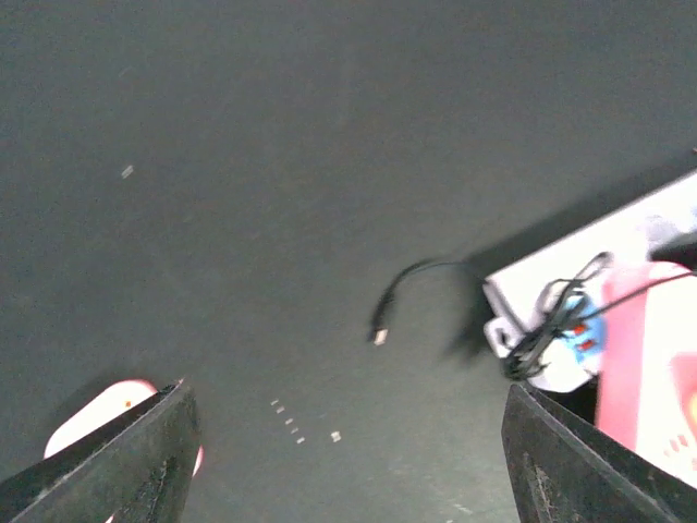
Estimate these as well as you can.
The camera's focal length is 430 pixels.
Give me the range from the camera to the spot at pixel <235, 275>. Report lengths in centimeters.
25.9 cm
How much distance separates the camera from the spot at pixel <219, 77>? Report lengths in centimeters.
28.2 cm
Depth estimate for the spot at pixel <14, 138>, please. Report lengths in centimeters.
25.5 cm
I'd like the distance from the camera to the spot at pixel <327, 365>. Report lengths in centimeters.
25.8 cm
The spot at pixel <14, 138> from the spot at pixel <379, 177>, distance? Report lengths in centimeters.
22.5 cm
